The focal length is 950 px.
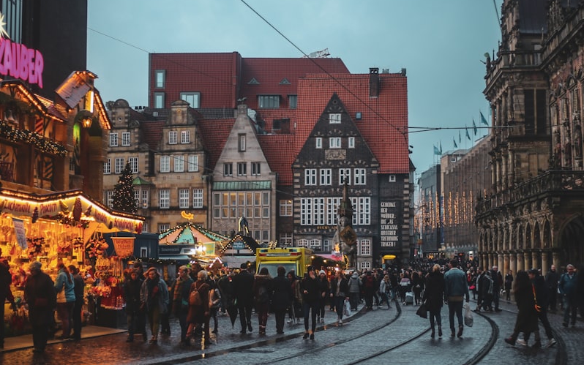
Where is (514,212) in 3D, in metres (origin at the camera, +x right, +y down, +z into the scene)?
(13.05, 1.76, 55.47)

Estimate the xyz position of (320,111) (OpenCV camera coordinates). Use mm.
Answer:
(2307, -5810, 77564)

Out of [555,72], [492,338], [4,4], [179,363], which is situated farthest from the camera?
[555,72]

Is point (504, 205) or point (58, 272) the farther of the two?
point (504, 205)

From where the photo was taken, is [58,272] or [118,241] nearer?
[58,272]

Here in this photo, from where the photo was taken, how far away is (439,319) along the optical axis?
2100 cm

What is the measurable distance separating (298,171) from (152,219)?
11733 millimetres

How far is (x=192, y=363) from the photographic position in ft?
51.7

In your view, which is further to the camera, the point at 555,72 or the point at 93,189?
the point at 555,72

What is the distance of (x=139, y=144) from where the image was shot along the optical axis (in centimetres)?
7231

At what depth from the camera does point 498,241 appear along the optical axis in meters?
62.2

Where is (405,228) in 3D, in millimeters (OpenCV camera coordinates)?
(9015, 3653, 74974)

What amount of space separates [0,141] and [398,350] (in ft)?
43.9

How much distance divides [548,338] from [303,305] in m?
5.53

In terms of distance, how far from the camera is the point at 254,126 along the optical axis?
73.1 m

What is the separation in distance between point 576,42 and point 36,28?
25861 mm

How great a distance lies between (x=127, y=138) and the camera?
72.8 m

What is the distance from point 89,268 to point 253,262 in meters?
12.8

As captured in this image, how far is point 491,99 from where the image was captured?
66.8 meters

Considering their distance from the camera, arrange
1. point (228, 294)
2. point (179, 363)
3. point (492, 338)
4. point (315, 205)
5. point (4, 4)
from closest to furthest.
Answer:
1. point (179, 363)
2. point (492, 338)
3. point (228, 294)
4. point (4, 4)
5. point (315, 205)

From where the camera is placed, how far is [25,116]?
28.1 meters

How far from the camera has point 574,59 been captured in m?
48.0

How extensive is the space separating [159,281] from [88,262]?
6.02 meters
